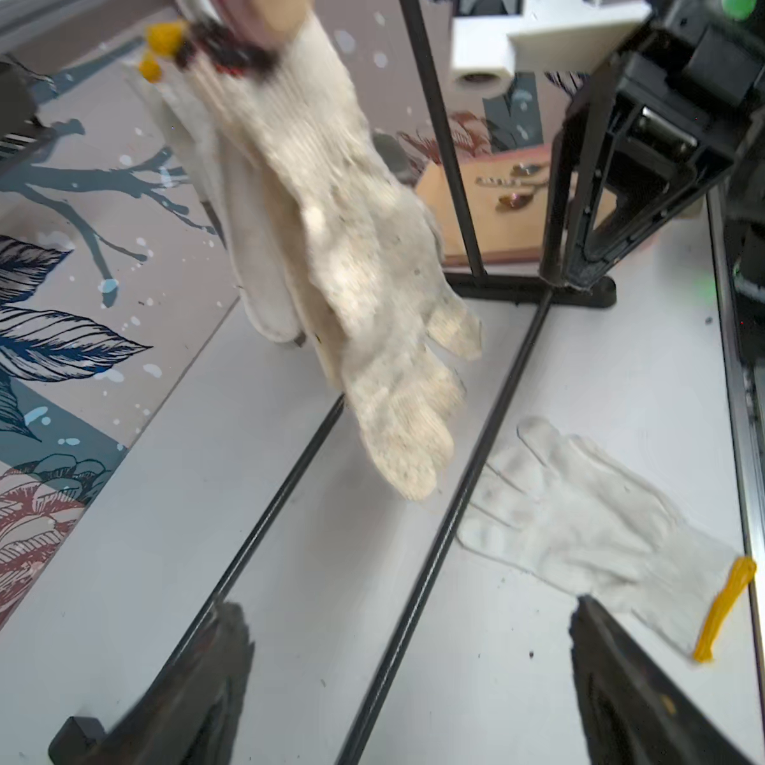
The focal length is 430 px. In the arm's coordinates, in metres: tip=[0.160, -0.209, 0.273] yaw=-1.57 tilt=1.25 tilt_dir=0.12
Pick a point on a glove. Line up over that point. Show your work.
Glove: at (566, 516)
Spot straight below the gripper: (547, 739)
Error right in the image ~ 0.046 m
Error up in the image ~ 0.133 m
Image right, in the arm's axes = (cos(yaw), sin(yaw)) = (cos(-1.57), sin(-1.57)) = (0.001, -1.000)
Image up, in the arm's axes = (-sin(yaw), cos(yaw)) = (1.000, 0.001)
Move = error right * image right + error up * image up = 0.046 * (0.001, -1.000) + 0.133 * (1.000, 0.001) = (0.133, -0.046) m
New position = tip + move = (0.160, -0.209) + (0.133, -0.046) = (0.293, -0.255) m
Length of the move = sqrt(0.133**2 + (-0.046)**2) = 0.141 m
Already lined up (within 0.02 m)? 0.141 >= 0.02, so no
